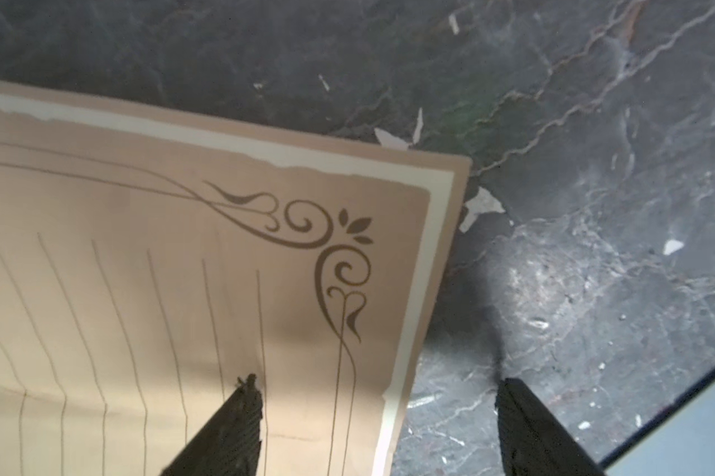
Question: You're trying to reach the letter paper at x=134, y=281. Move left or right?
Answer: left

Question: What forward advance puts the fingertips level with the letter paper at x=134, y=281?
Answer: 12 millimetres

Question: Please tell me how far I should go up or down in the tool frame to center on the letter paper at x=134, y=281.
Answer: up: 28 millimetres

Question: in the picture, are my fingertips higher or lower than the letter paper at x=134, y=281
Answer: lower

